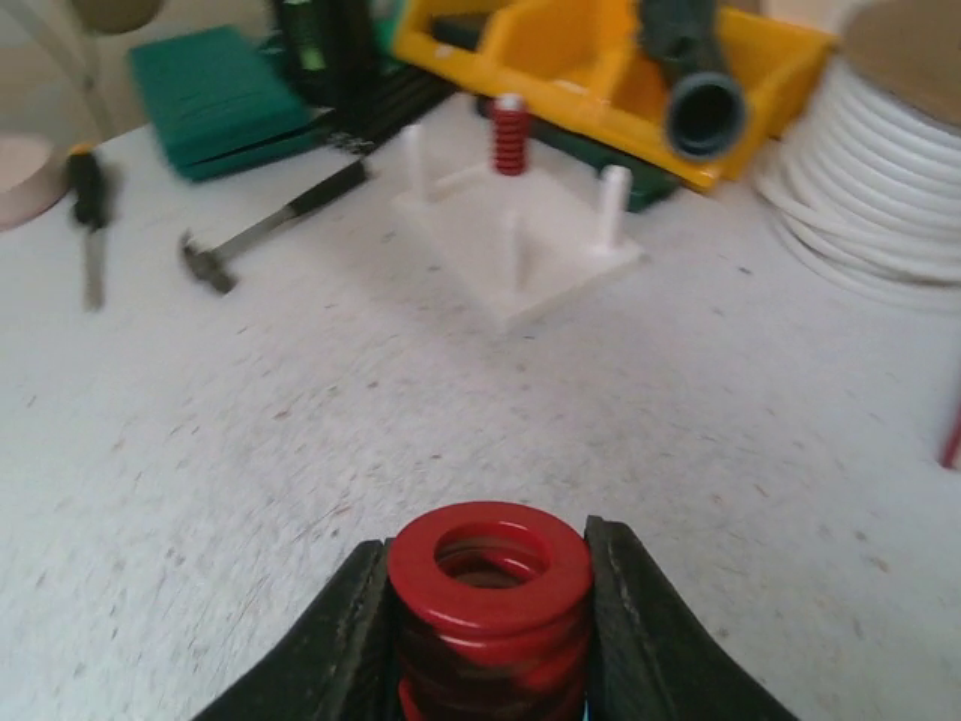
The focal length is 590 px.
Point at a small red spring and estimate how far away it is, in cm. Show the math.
Location: (511, 135)
Edges: (510, 93), (510, 174)
Span in pixels = 174 − 93 = 81 px
Actual span ≈ 5.9 cm
Distance from the camera = focal length × actual span ÷ span in pixels = 590 × 5.9 ÷ 81 = 43.0 cm
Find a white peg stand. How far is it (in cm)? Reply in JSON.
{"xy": [511, 241], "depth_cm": 34.0}
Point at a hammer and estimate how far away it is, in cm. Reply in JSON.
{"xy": [256, 233], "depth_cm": 43.8}
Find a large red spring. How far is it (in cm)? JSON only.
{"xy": [488, 601], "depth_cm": 7.7}
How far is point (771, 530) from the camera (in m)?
0.285
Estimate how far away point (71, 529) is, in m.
0.297
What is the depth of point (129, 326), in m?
0.388
